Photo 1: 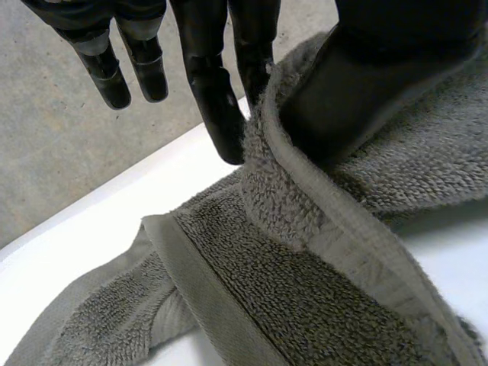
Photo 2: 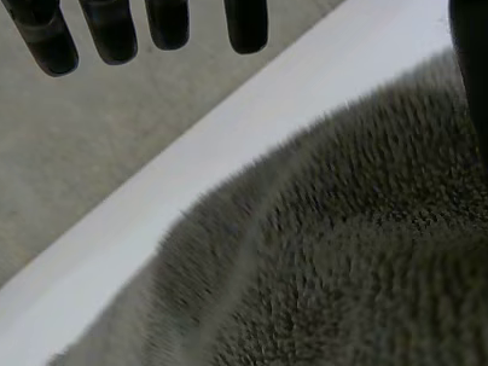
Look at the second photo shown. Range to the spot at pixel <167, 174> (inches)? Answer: 19.8in
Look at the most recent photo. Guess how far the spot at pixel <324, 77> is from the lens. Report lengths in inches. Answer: 17.9in
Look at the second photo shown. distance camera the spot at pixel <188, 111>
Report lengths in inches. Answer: 22.7in
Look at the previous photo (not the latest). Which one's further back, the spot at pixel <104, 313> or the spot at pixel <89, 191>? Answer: the spot at pixel <89, 191>
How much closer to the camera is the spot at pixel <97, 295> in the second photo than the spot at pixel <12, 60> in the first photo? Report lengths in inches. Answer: 5.7in
